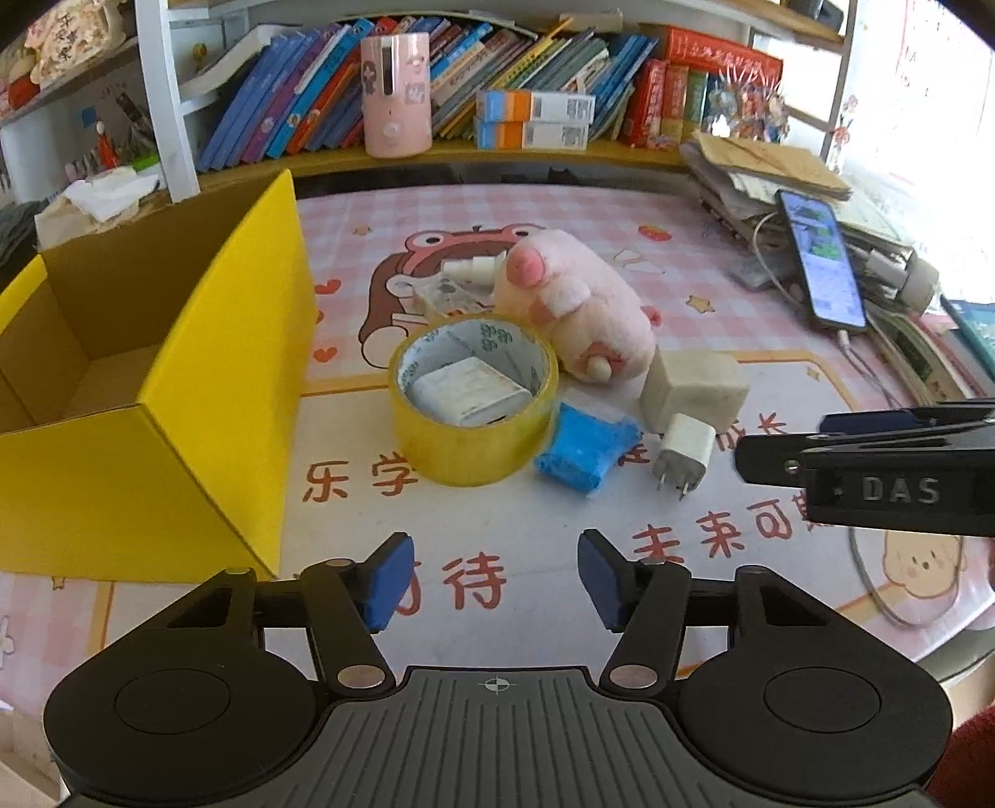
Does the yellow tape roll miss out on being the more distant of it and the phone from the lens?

Yes

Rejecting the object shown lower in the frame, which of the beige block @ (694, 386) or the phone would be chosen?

The phone

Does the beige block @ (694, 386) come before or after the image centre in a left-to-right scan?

After

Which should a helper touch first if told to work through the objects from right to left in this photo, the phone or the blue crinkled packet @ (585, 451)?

The phone

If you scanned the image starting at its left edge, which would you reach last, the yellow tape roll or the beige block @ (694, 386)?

The beige block

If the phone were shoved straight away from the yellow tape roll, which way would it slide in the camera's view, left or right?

Right

